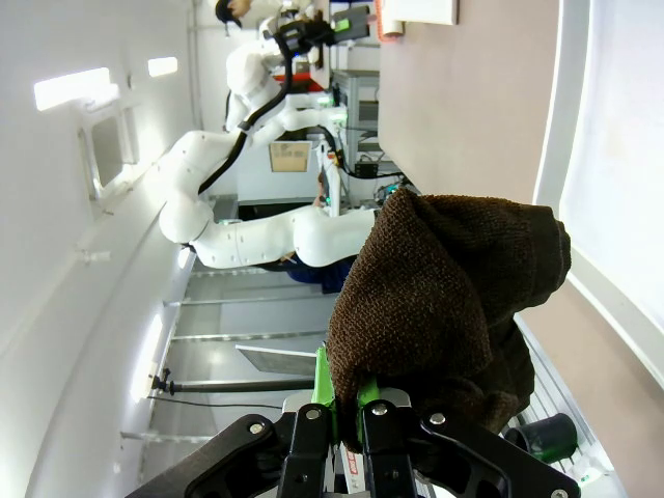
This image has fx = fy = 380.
Length of the straight line joining the table @ (467, 94) and the surface at (204, 301)?
Answer: roughly 422.3cm
What is the depth value of the table @ (467, 94)?
Answer: roughly 49.8cm
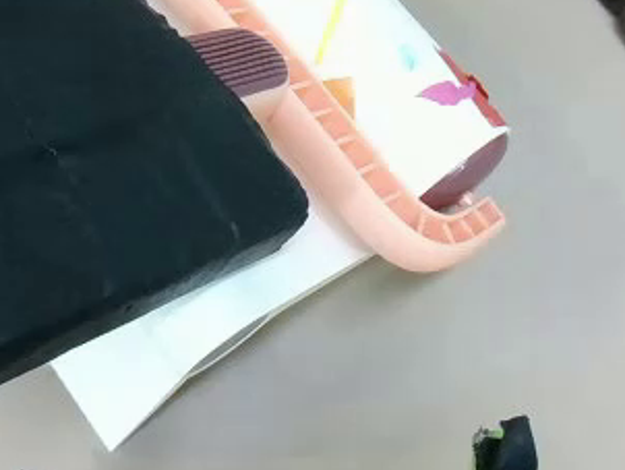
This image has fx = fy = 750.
Length of the straight line joining the lint roller @ (356, 50) and the surface at (586, 187)?
Answer: roughly 10.1cm
What is the depth value of the surface at (270, 359)?
Answer: roughly 23.9cm
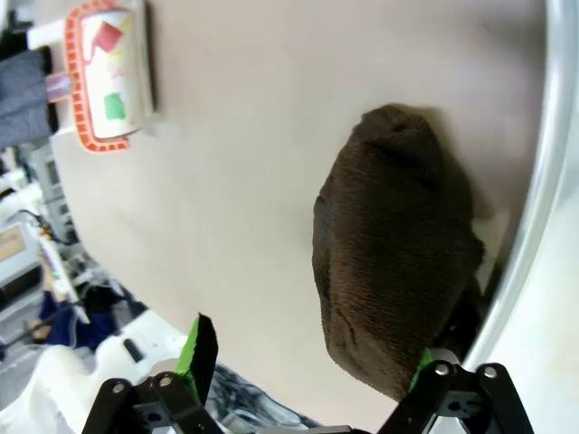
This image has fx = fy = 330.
Length of the straight line joining the surface at (59, 202) and the cloth @ (394, 262)?
Answer: roughly 204.2cm
What is the depth value of the surface at (417, 46)?
Answer: roughly 12.7cm
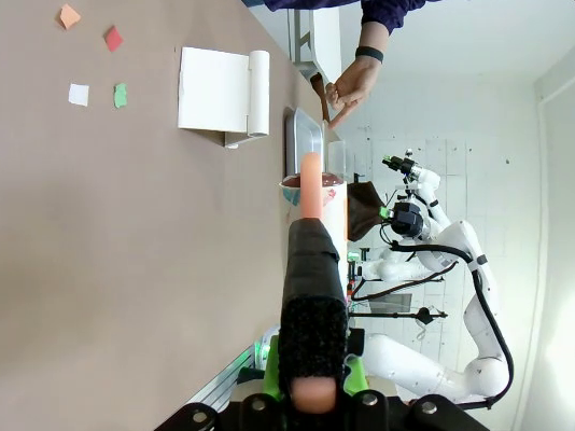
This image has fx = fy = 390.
Length of the straight line joining the surface at (444, 183) and the roller @ (311, 290)?
Answer: roughly 424.4cm
What is the depth value of the roller @ (311, 290)?
Answer: roughly 10.0cm
